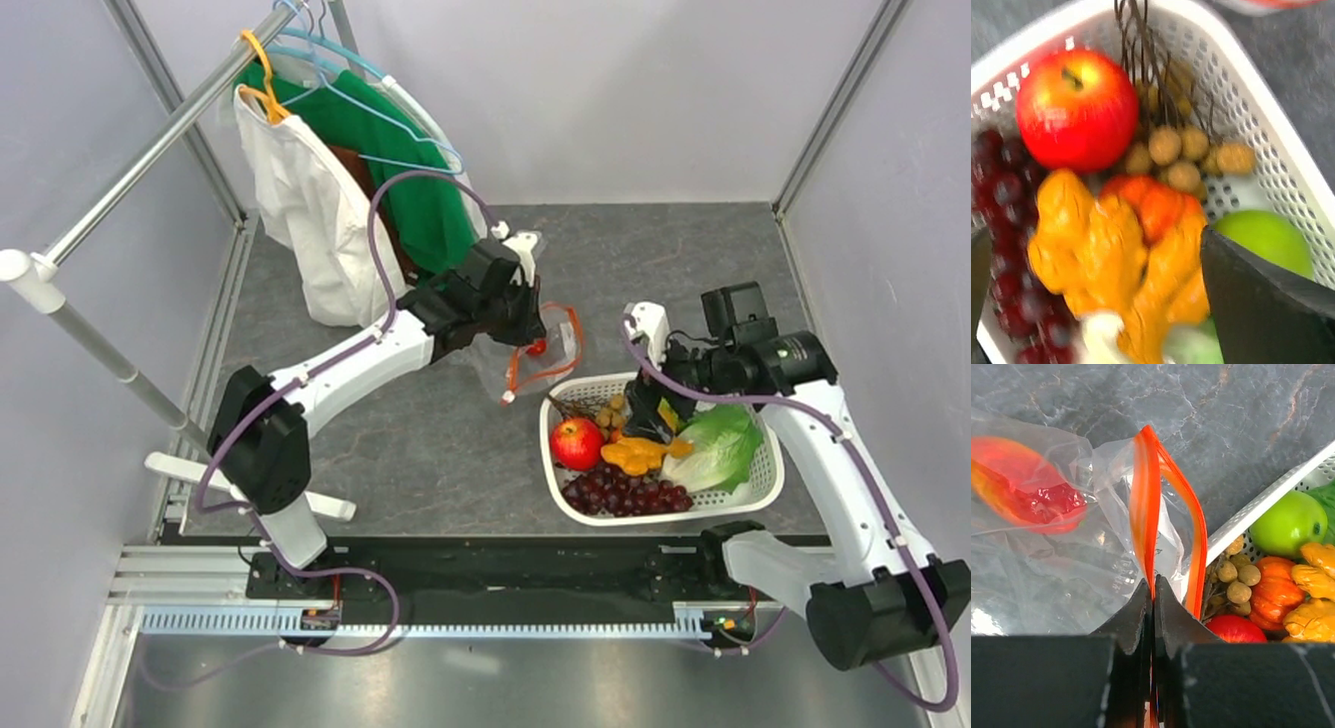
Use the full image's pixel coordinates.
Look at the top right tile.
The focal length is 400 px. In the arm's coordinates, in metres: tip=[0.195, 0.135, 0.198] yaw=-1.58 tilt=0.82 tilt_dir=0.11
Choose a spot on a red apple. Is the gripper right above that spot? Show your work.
Red apple: pixel (1077, 109)
Where the gripper would land: (1114, 214)
Gap right in the image ≈ -0.021 m
Gap up in the image ≈ 0.062 m
Image right, in the arm's axes = (cos(yaw), sin(yaw)) = (cos(-1.58), sin(-1.58)) = (-0.009, -1.000)
Image up, in the arm's axes = (-sin(yaw), cos(yaw)) = (1.000, -0.009)
Move = gap right × image right + gap up × image up = -0.021 × (-0.009, -1.000) + 0.062 × (1.000, -0.009) = (0.062, 0.020) m
Goal = tip + move = (0.195, 0.135) + (0.062, 0.020) = (0.257, 0.155) m
Distance to move = √(0.062² + 0.020²) = 0.065 m
Lined up (within 0.02 m)? 0.065 ≥ 0.02, so no
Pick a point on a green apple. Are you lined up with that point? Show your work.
Green apple: pixel (1269, 238)
Where the gripper would land: (1114, 214)
Gap right in the image ≈ 0.099 m
Gap up in the image ≈ -0.019 m
Image right, in the arm's axes = (cos(yaw), sin(yaw)) = (cos(-1.58), sin(-1.58)) = (-0.009, -1.000)
Image up, in the arm's axes = (-sin(yaw), cos(yaw)) = (1.000, -0.009)
Move = gap right × image right + gap up × image up = 0.099 × (-0.009, -1.000) + (-0.019) × (1.000, -0.009) = (-0.020, -0.099) m
Goal = tip + move = (0.195, 0.135) + (-0.020, -0.099) = (0.175, 0.036) m
Distance to move = √((-0.020)² + (-0.099)²) = 0.101 m
Lined up (within 0.02 m)? 0.101 ≥ 0.02, so no
